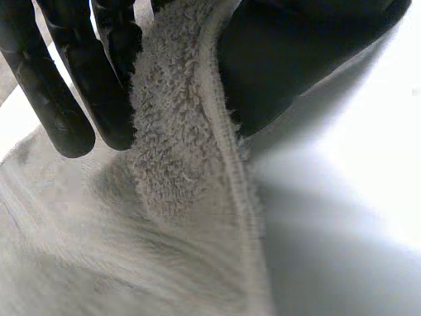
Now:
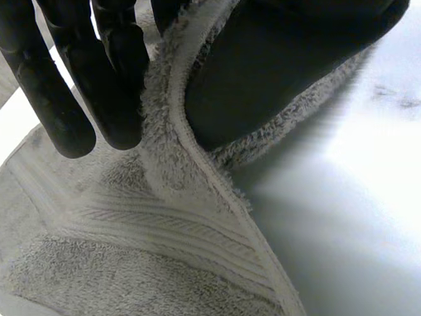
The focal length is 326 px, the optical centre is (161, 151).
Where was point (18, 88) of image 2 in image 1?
[5, 100]
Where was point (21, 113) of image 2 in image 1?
[6, 128]
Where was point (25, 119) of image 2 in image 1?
[11, 134]
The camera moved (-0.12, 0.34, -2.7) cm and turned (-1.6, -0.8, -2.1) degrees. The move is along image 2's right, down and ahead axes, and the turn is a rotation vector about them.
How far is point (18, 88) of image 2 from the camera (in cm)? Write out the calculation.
In image 1: (5, 100)
Lens distortion: small
With the camera's turn undone = (5, 100) rotated by (1.6, 0.8, 2.1) degrees = (12, 85)
Parallax in x = 12 - 18 = -6 px, too small to triangulate
Depth by eye ≈ 67.3 cm
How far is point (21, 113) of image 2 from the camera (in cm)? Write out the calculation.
In image 1: (6, 128)
Lens distortion: small
With the camera's turn undone = (6, 128) rotated by (1.6, 0.8, 2.1) degrees = (12, 113)
Parallax in x = 12 - 21 = -9 px, too small to triangulate
Depth by eye ≈ 58.7 cm
